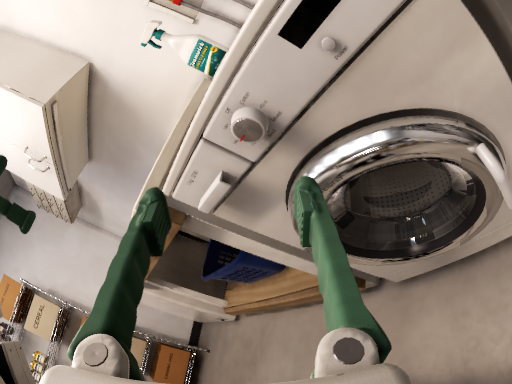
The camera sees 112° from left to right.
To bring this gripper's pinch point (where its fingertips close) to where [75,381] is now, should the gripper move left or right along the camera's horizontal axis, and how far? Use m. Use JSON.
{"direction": "left", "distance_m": 0.028}

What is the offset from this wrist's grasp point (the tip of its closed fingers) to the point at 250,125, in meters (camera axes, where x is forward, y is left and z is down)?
(0.164, -0.010, -0.097)

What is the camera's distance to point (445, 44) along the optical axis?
21.2 cm

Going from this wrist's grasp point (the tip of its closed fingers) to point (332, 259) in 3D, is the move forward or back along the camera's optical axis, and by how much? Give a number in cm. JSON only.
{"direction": "back", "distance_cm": 7.3}

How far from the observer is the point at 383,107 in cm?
30.5

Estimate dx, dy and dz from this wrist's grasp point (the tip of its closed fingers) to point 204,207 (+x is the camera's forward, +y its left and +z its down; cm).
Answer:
(34.5, 8.6, 2.3)

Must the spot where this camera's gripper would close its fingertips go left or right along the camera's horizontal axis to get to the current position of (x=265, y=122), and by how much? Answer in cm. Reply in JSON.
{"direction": "right", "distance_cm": 3.0}

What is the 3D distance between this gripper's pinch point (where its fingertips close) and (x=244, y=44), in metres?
0.20

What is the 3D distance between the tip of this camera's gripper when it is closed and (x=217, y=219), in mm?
537

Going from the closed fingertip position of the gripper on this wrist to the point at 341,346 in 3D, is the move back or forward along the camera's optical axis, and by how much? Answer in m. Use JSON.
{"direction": "back", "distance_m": 0.113}

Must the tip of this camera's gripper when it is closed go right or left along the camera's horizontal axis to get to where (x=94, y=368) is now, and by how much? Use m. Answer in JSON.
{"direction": "left", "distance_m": 0.031}

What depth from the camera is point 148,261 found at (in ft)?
0.43

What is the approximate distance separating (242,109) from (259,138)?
0.05 metres

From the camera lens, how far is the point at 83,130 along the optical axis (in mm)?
1196

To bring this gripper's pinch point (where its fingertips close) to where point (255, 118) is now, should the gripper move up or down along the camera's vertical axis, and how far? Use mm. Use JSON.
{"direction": "up", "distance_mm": 104}

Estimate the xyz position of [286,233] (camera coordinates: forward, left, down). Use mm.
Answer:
(619, -73, 99)

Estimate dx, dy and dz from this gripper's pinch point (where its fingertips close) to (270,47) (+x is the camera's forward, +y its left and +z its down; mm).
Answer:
(90, -34, -172)

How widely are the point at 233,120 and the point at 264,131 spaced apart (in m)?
0.04

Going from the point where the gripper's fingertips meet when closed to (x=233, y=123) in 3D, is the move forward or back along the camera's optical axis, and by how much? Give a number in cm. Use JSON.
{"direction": "forward", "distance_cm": 16.7}

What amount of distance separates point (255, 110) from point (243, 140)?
0.158 ft
